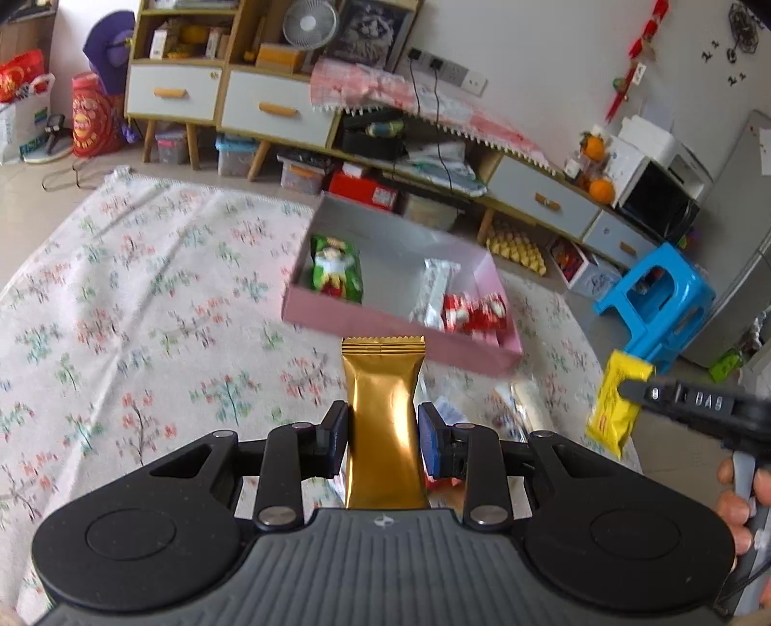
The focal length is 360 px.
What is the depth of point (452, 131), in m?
0.974
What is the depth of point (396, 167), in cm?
104.7
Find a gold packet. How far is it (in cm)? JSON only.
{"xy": [614, 418], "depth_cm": 23.2}
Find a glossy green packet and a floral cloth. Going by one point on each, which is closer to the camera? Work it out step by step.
Glossy green packet: pixel (336, 257), depth ≈ 34.4 cm
Floral cloth: pixel (145, 335), depth ≈ 26.1 cm
Comparison: 26.1 < 34.4
Closer to the camera: floral cloth
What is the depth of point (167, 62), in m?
0.731
